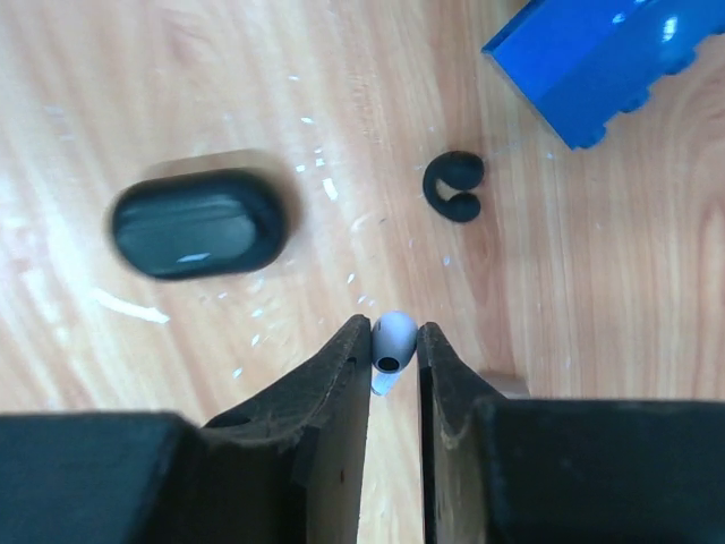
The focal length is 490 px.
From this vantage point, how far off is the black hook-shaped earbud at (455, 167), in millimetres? Depth: 171 millimetres.
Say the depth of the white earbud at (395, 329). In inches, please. That's 5.5 inches.
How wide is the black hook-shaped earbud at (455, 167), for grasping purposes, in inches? Around 0.7 inches across.
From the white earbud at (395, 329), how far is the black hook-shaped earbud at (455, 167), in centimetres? 6.5 centimetres or so.
